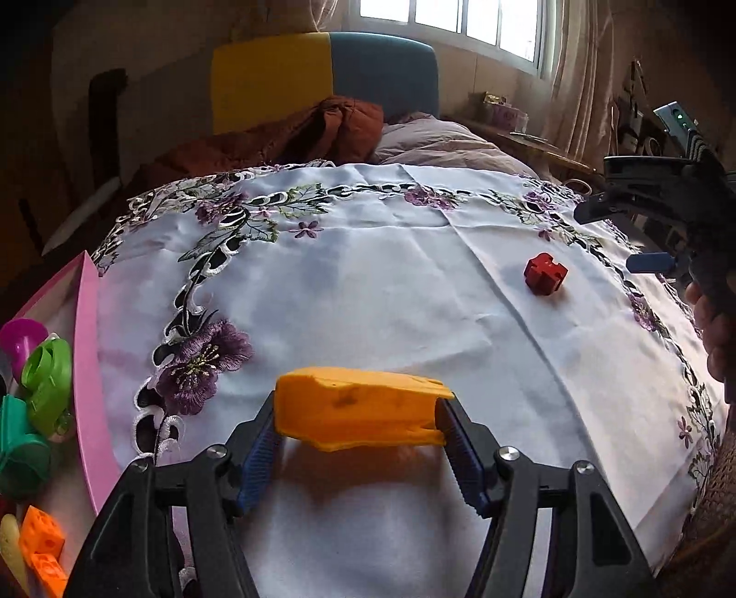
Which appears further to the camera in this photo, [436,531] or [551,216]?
[551,216]

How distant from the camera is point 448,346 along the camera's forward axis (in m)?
0.15

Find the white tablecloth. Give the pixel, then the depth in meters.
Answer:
[377,276], 0.188 meters

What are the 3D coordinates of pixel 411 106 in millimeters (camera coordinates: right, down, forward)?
(165, -708, 727)

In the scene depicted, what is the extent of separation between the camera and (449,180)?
346 millimetres

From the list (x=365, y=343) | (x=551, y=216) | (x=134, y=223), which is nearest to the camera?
(x=365, y=343)

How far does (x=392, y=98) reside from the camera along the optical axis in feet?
2.28

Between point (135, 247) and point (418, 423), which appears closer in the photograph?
point (418, 423)

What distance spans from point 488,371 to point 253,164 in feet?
1.84

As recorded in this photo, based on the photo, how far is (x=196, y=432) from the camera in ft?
0.34

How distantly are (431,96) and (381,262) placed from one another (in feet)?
2.99

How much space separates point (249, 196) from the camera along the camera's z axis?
27.6cm

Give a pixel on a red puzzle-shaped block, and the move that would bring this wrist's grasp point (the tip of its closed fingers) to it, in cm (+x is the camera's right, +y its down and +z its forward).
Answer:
[544, 274], offset (14.7, -7.3, 6.0)

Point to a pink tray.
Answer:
[90, 367]

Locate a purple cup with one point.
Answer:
(20, 338)

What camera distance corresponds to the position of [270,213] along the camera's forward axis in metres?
0.25

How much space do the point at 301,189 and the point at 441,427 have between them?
28.6 centimetres

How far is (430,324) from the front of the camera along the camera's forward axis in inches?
6.31

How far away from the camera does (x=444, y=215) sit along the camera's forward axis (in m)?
0.27

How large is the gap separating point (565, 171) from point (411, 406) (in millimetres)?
1267

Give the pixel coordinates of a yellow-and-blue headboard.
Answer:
[321,77]

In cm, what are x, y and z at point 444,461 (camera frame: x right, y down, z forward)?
(3.5, 5.9, 10.5)
